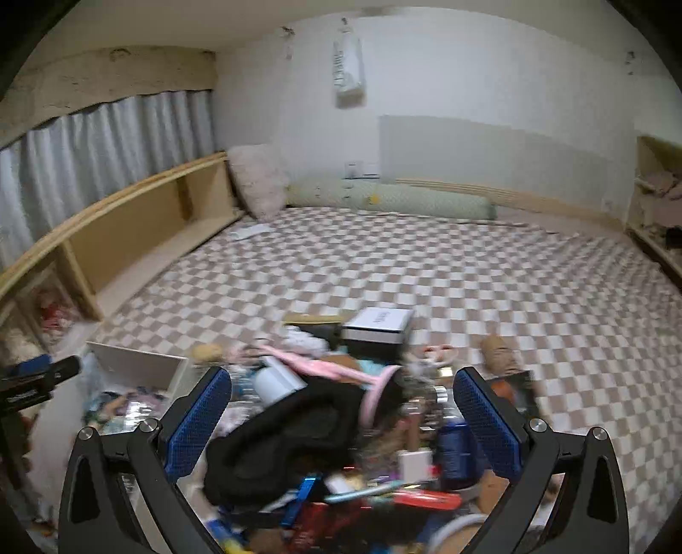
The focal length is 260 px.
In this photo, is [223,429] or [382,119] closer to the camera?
[223,429]

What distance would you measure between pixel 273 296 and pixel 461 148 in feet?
3.20

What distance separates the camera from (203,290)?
0.64 meters

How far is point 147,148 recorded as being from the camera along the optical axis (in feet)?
2.48

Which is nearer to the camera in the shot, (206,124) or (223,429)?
(223,429)

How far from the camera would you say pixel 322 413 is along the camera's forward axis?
0.28 m

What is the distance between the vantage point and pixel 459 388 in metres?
0.10

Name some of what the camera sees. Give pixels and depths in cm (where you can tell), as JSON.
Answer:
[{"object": "pink hanger", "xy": [324, 371]}, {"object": "pillow", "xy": [260, 179], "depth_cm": 94.9}, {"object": "black-and-white case", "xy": [380, 326], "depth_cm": 40.3}, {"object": "white cup", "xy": [277, 384], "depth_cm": 33.1}, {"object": "black cloth", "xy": [290, 439], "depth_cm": 24.5}, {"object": "checkered mat", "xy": [426, 264], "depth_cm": 69.4}]

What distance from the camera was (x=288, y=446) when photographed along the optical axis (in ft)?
0.78

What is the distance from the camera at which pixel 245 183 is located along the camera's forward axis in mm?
928

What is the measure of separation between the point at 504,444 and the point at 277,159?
124.9 centimetres

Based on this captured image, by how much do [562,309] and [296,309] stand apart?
0.65 m

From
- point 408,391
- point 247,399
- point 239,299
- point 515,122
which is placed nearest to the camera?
point 408,391

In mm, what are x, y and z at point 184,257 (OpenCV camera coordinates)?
(-542, -123, 778)

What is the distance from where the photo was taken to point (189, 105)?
88.1 centimetres

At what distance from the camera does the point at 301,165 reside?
1.16 metres

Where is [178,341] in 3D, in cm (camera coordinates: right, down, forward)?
(-36.2, 10.7, 49.1)

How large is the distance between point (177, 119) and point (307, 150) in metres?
0.67
